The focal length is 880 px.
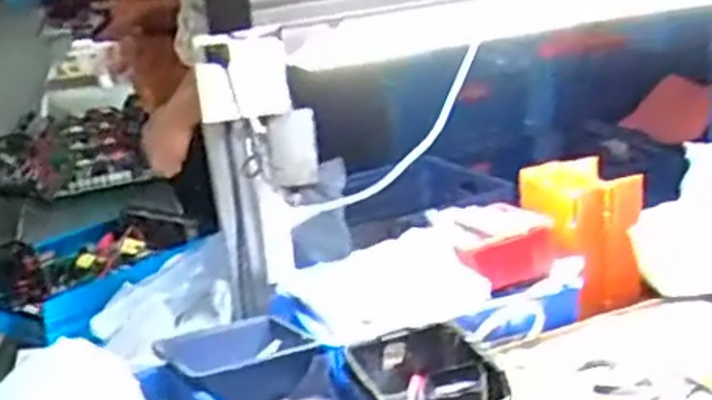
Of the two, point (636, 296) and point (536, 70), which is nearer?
point (636, 296)

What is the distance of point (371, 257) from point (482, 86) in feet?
6.611

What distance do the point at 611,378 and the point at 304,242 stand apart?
105.4 cm

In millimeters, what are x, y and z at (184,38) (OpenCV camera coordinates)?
(-165, -156, 853)

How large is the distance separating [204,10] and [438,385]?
1.288ft

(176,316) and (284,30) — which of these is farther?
(176,316)

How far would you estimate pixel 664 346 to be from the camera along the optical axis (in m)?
0.857

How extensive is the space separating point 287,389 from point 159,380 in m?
0.122

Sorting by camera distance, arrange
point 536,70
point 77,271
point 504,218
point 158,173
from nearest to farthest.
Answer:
point 504,218, point 77,271, point 158,173, point 536,70

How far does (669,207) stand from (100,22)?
1.567 metres

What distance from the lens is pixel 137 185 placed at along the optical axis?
172.4cm

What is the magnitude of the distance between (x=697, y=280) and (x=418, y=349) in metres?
0.317

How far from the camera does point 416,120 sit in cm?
100.6

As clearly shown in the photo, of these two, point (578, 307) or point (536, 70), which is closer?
point (578, 307)

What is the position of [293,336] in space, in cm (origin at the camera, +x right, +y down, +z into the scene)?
(-6.3, 13.9, 88.6)

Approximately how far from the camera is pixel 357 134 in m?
1.012

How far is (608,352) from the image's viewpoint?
2.800ft

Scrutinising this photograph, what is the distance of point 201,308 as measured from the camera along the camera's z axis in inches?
41.33

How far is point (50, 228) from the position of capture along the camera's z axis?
1739mm

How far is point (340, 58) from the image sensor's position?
31.75 inches

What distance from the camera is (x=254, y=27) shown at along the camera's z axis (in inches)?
30.25

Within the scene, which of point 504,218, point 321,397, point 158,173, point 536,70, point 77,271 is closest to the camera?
point 321,397

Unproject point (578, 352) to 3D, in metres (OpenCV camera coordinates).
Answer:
(0.217, 0.149, 0.859)
